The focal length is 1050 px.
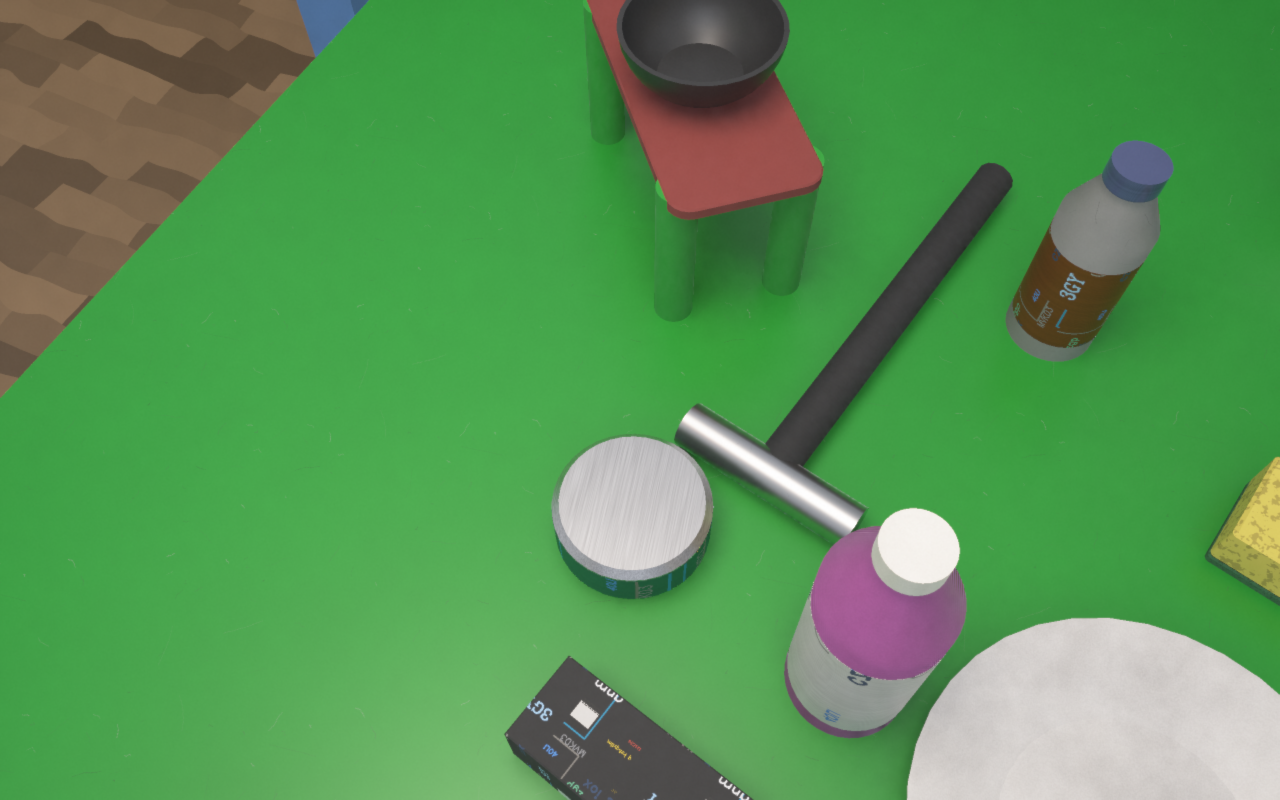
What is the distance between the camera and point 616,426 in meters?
0.610

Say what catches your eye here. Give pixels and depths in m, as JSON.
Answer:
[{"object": "bottle", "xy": [1090, 254], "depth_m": 0.551}, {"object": "bowl", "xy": [702, 47], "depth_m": 0.611}]

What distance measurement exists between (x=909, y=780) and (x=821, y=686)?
2.58 inches

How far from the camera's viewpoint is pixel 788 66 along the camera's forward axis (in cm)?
76.5

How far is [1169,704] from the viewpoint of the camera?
20.32 inches

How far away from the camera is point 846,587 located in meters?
0.417

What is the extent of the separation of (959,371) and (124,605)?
0.488 m

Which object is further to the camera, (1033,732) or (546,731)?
(1033,732)

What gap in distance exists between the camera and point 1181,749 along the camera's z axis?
51.0 cm

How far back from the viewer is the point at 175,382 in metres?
0.627

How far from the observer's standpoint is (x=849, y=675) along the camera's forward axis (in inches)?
17.34

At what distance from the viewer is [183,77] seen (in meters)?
2.015

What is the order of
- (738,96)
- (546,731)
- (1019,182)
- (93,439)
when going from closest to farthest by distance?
1. (546,731)
2. (738,96)
3. (93,439)
4. (1019,182)

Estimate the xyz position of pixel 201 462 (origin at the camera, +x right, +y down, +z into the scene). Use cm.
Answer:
(-25.1, 3.6, 59.9)

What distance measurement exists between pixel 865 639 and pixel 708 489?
0.155m

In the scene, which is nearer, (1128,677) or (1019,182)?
(1128,677)

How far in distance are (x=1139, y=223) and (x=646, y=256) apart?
0.287 metres

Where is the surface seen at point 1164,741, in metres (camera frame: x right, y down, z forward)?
(0.257, 0.167, 0.512)
